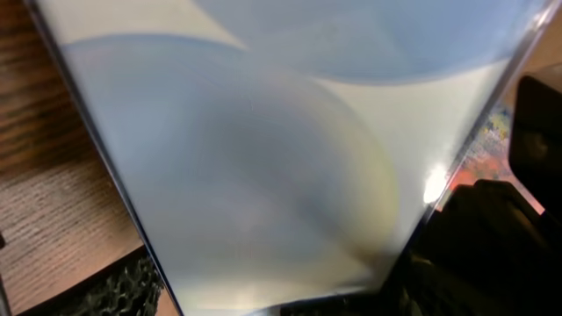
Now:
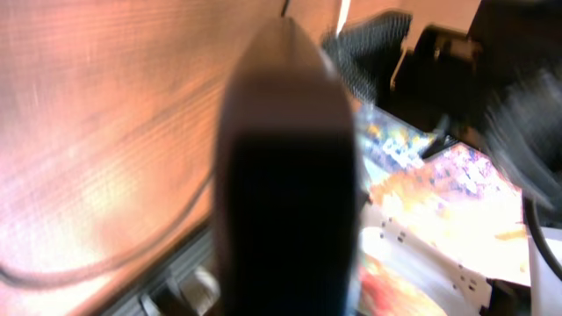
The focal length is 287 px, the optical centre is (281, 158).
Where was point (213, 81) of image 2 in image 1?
hidden
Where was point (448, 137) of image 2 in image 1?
moved
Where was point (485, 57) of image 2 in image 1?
moved
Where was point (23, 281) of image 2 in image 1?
out of view
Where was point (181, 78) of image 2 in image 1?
hidden
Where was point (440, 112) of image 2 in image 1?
out of view
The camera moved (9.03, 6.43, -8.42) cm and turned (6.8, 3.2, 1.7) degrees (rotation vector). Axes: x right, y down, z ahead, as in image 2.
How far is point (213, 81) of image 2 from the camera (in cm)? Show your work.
Same point in image 1: hidden, so can't triangulate
Estimated depth ≈ 31.2 cm
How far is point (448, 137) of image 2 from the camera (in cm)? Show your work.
Same point in image 1: it moved, so can't triangulate
Estimated depth ≈ 18.4 cm
